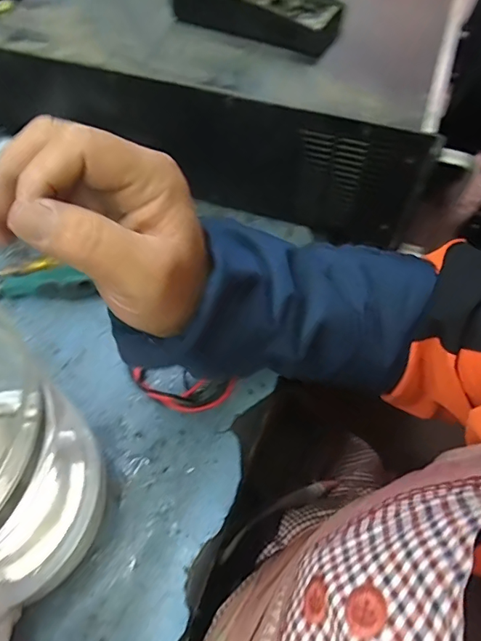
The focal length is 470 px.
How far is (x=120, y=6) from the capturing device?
483 mm

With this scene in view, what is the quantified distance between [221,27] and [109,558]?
48.2cm

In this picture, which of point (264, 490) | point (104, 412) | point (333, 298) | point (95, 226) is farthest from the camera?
point (264, 490)

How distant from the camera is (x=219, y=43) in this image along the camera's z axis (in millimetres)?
434

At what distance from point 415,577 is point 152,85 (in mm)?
435

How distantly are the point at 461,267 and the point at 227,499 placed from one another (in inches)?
9.88

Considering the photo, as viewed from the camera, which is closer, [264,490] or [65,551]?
[65,551]

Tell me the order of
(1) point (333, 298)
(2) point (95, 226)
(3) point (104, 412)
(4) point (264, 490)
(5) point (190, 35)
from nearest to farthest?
1. (2) point (95, 226)
2. (1) point (333, 298)
3. (3) point (104, 412)
4. (5) point (190, 35)
5. (4) point (264, 490)

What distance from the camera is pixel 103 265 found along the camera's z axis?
196 millimetres

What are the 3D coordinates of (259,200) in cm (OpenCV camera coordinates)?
(1.9, -12.7, 48.9)

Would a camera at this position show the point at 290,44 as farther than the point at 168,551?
Yes

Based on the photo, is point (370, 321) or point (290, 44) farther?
point (290, 44)

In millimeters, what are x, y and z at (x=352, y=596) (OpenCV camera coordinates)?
(40, 100, 176)

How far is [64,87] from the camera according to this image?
458 mm

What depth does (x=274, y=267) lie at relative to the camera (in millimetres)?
289

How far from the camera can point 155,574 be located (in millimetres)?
334

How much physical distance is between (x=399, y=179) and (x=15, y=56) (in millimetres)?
392

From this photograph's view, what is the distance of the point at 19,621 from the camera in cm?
31.3

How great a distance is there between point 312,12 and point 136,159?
366 millimetres

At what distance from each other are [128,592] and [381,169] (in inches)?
15.28

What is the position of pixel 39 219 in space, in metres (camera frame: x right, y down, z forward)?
(-0.082, -0.041, 0.185)

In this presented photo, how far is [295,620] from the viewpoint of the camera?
7.85 inches

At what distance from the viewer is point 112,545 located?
34.4 centimetres
